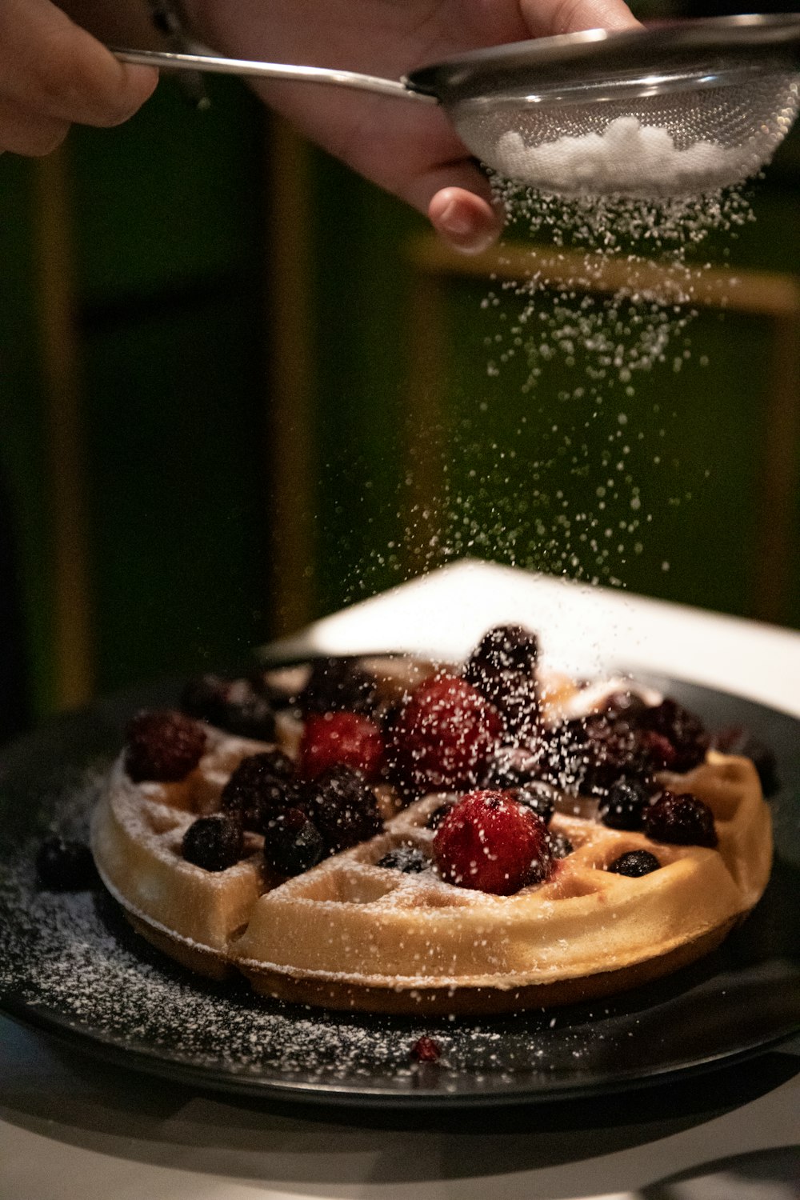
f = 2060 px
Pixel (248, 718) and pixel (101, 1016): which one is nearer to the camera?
Pixel (101, 1016).
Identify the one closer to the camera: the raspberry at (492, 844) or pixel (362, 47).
The raspberry at (492, 844).
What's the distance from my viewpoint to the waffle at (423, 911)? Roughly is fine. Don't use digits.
Twenty inches.
